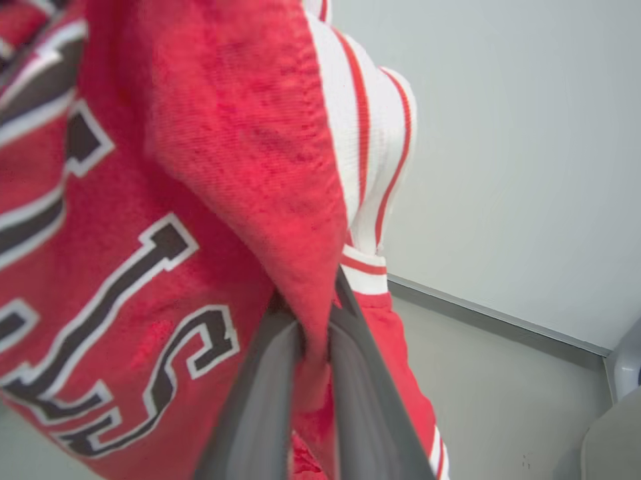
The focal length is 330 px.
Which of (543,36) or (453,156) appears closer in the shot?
(543,36)

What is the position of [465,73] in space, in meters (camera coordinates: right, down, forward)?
(0.222, -0.255, 0.508)

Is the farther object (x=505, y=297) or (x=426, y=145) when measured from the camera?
(x=505, y=297)

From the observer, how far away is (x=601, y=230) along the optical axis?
52.8cm

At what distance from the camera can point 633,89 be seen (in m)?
0.43

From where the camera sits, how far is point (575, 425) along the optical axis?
22.45 inches

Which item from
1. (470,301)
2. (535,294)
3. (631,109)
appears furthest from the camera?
(470,301)

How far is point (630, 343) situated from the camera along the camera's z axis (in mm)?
576

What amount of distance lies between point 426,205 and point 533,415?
0.41 m

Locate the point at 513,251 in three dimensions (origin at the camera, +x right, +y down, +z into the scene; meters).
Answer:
(0.347, 0.020, 0.606)

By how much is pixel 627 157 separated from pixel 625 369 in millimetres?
369

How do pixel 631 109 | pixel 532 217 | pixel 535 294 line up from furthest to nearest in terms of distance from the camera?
pixel 535 294 > pixel 532 217 > pixel 631 109

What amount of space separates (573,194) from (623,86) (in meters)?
0.16

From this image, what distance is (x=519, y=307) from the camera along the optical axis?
2.137 ft

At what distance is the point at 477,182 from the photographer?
57.7 cm

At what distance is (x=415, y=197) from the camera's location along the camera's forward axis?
640 mm

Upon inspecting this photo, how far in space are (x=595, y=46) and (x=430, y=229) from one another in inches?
14.00

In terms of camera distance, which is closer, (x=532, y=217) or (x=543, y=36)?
(x=543, y=36)

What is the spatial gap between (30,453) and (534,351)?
0.93 metres

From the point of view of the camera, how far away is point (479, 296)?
68.0 cm

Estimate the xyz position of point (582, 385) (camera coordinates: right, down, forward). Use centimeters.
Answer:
(49.6, 27.6, 63.2)

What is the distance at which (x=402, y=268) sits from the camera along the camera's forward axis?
0.73 meters

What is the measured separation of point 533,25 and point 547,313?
0.49 metres
